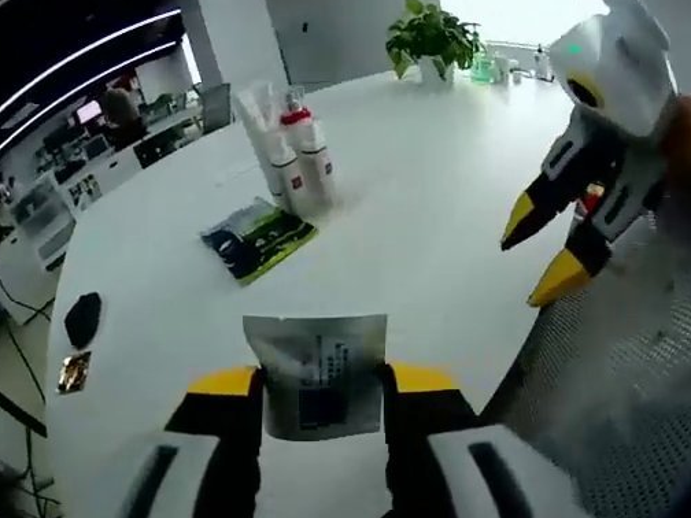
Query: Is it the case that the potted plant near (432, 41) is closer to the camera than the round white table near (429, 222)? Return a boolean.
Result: false
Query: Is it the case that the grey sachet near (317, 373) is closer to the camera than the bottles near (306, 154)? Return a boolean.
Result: true
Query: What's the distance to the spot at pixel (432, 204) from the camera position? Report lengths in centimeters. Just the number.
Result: 36.2
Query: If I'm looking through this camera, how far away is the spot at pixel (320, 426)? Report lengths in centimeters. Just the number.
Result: 11.9
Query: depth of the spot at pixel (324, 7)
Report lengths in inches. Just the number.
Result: 88.5
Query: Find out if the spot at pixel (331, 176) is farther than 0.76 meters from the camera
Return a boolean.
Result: false
